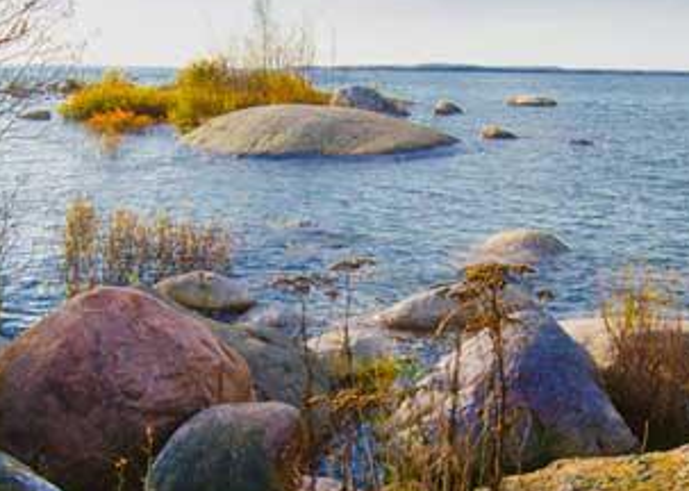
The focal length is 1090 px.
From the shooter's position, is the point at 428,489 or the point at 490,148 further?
the point at 490,148

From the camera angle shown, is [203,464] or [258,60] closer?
[203,464]

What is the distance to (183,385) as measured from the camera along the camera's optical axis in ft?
22.8

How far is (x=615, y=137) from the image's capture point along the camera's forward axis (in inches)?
1509

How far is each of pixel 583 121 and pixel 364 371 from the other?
1699 inches

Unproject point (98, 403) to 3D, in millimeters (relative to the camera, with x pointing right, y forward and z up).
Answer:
(-1543, 6680, -993)

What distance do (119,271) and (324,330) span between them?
3285 millimetres

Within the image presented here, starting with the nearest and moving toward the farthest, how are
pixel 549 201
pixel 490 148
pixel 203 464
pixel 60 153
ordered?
1. pixel 203 464
2. pixel 549 201
3. pixel 60 153
4. pixel 490 148

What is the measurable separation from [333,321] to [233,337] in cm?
192

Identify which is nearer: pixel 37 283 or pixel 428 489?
pixel 428 489

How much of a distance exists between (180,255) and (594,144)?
78.8 ft

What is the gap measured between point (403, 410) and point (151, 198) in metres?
14.0

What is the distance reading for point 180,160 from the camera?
80.2ft

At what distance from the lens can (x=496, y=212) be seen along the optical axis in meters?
19.1

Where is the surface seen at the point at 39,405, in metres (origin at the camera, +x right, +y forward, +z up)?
(-1.90, 6.61, -1.00)

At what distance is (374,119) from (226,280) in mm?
16973

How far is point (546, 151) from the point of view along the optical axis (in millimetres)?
31656

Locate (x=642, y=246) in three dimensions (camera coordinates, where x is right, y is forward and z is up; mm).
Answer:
(4205, 15936, -31)

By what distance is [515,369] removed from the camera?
732 cm

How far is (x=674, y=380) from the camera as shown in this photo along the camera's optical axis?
870 centimetres

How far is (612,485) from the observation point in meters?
4.86

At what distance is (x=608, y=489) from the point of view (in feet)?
15.8

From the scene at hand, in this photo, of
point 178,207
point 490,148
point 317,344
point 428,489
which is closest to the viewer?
point 428,489
